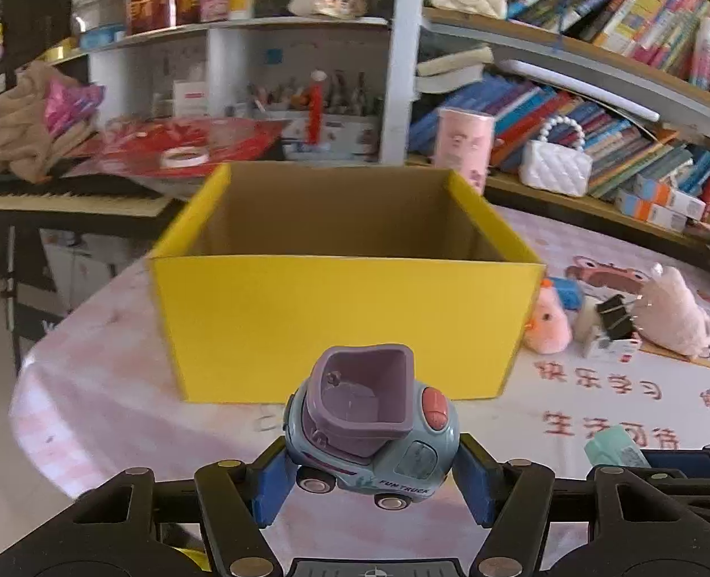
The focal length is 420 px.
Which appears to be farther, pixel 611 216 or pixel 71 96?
pixel 71 96

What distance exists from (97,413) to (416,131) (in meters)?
0.69

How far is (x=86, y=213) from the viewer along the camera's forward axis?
23.19 inches

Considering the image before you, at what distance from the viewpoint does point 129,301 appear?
15.36 inches

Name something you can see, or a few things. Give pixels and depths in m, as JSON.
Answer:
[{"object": "open yellow box", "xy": [343, 324], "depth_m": 0.256}, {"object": "blue toy truck", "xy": [374, 438], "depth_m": 0.115}, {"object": "worktop", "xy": [92, 381], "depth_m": 0.293}]

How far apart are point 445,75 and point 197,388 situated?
2.159 ft

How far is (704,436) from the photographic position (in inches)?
10.65

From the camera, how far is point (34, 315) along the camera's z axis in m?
0.97

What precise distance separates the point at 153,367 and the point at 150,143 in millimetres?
576

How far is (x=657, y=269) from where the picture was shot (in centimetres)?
36.4

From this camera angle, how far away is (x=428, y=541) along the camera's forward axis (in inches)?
9.77

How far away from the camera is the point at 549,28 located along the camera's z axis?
1.950 ft

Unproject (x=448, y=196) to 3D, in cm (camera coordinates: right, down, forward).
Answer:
(9.6, -9.7, 43.1)

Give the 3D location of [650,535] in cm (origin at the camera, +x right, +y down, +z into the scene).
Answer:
(5.3, 4.2, 5.2)

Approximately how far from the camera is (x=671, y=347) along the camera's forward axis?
1.201 ft

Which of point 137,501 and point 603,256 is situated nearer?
point 137,501

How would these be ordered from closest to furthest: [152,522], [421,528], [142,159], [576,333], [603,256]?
[152,522] < [421,528] < [576,333] < [603,256] < [142,159]

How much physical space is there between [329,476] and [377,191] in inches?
13.58
